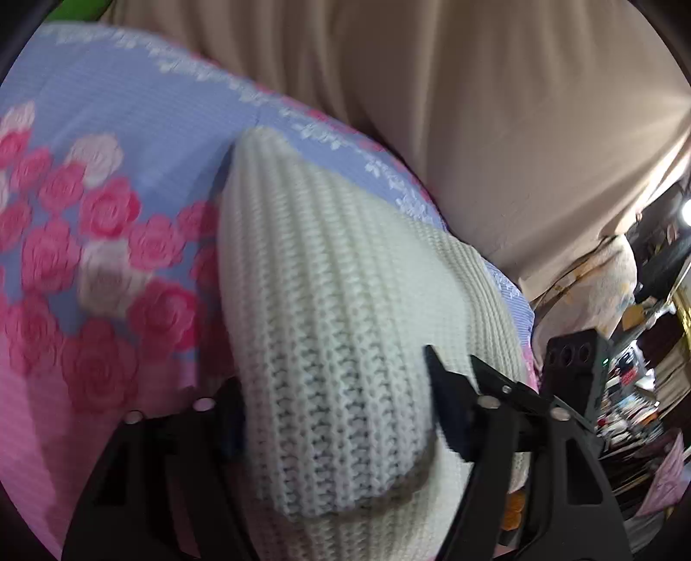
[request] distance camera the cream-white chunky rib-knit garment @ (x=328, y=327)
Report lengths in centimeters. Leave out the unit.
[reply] 8.7
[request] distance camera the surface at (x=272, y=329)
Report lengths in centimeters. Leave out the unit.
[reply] 8.8
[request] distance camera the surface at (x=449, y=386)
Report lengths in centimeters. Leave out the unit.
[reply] 8.5
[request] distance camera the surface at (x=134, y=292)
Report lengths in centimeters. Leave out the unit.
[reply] 8.4
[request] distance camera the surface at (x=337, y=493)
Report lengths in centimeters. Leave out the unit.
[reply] 6.5
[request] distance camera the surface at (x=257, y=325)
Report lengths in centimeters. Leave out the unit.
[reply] 9.0
